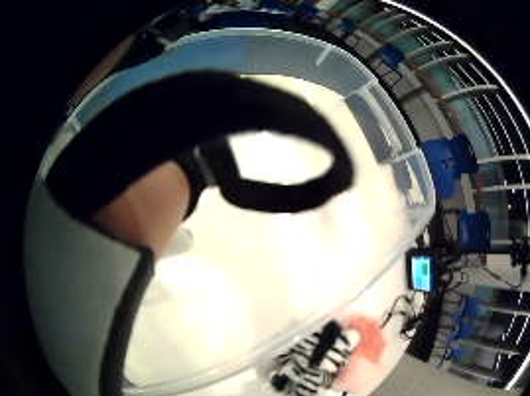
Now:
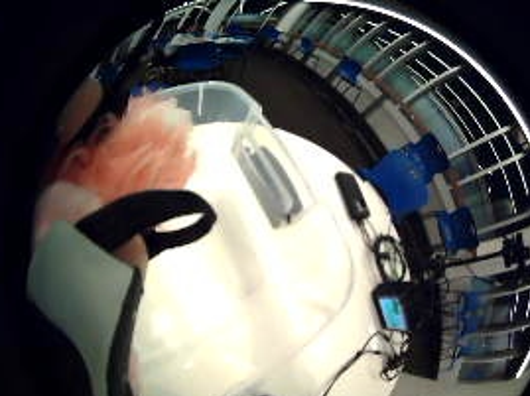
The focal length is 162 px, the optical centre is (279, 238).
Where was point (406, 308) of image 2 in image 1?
[433, 271]
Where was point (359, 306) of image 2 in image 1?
[397, 261]
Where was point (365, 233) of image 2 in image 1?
[406, 201]
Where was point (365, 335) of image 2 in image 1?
[397, 290]
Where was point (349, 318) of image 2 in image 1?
[390, 269]
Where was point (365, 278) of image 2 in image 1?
[403, 239]
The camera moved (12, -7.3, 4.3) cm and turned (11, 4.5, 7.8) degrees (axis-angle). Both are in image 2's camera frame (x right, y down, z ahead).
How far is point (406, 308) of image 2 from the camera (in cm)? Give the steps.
Same point in image 1: (433, 271)
Lens distortion: too large to triangulate
Depth by eye ≈ 27.3 cm
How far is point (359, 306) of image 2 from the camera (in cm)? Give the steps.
Same point in image 1: (397, 261)
Lens distortion: too large to triangulate
Depth by eye ≈ 34.3 cm
